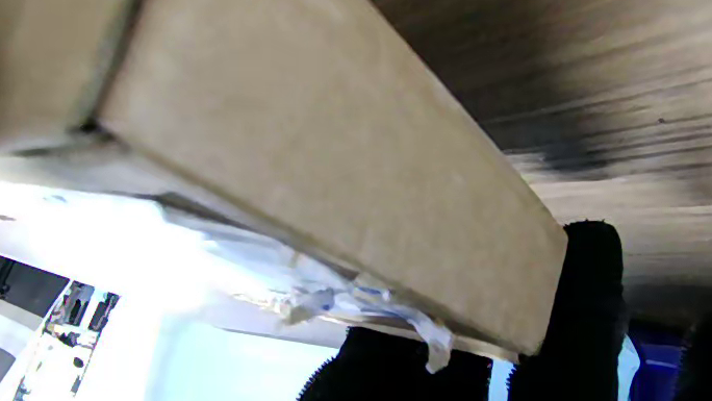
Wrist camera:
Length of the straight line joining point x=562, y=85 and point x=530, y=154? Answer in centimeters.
About 3.2 cm, straight-line.
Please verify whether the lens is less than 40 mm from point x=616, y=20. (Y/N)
N
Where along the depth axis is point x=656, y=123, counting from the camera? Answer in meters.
The depth is 0.116 m.
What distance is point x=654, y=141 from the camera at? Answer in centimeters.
Roughly 12.1 cm from the viewpoint.
